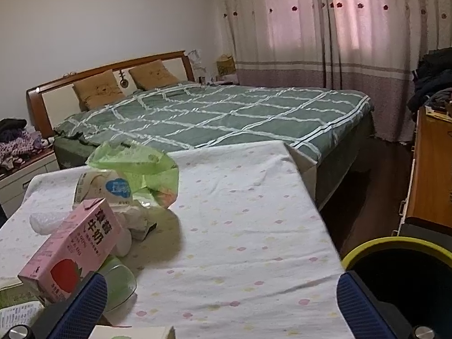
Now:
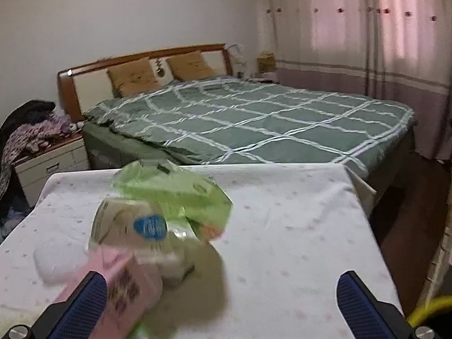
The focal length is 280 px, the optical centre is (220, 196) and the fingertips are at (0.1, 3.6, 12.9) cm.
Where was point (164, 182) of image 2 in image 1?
[127, 156]
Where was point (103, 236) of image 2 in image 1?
[83, 197]
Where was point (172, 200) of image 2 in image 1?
[134, 170]
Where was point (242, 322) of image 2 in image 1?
[194, 258]
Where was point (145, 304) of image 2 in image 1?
[117, 241]
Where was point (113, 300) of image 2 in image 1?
[92, 231]
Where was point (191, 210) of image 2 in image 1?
[149, 178]
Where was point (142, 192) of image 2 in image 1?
[111, 165]
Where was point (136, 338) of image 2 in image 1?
[110, 264]
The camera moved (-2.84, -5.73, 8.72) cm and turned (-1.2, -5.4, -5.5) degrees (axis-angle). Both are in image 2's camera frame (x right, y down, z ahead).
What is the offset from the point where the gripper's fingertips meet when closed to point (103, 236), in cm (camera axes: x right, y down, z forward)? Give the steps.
Same point in image 1: (83, 197)
Lens distortion: too large to triangulate
Depth: about 23.8 cm
Right of the camera: about -10.8 cm
Down from the camera: about 3.7 cm
From the fingertips = (right, down, depth) - fingertips = (-10.8, 3.7, 23.8) - (0.1, 3.6, 12.9) = (-10.9, 0.1, 10.9) cm
Between the fingers? no
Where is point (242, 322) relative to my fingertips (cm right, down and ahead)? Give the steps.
Same point in image 1: (194, 258)
Lens distortion: too large to triangulate
Depth: about 25.6 cm
Right of the camera: about 2.1 cm
Down from the camera: about 12.5 cm
From the fingertips = (right, down, depth) - fingertips = (2.1, 12.5, 25.6) - (0.1, 3.6, 12.9) = (2.0, 8.9, 12.7) cm
Between the fingers? no
